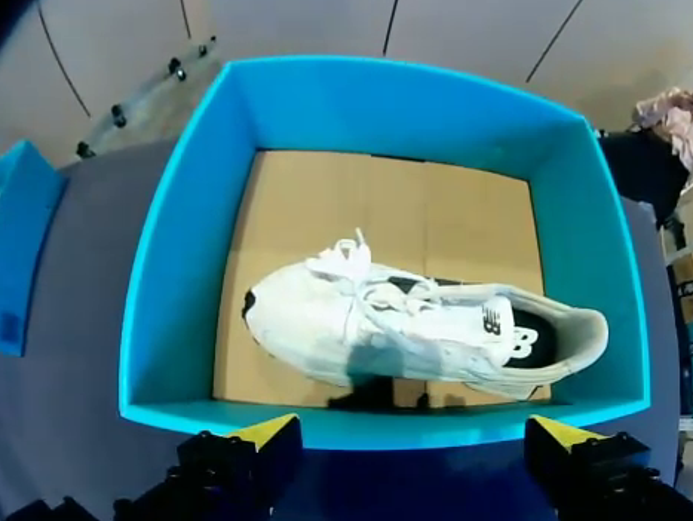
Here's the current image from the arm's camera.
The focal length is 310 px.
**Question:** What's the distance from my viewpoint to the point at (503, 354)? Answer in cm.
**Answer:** Roughly 17.9cm.

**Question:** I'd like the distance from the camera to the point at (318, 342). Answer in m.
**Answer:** Roughly 0.224m from the viewpoint.

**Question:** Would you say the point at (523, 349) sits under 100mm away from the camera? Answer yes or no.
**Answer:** No

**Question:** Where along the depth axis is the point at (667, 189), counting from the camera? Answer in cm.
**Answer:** Close to 79.2cm.

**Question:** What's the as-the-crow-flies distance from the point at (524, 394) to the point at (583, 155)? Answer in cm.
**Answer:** Around 26.3cm.

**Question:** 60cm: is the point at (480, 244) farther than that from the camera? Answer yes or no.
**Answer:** No

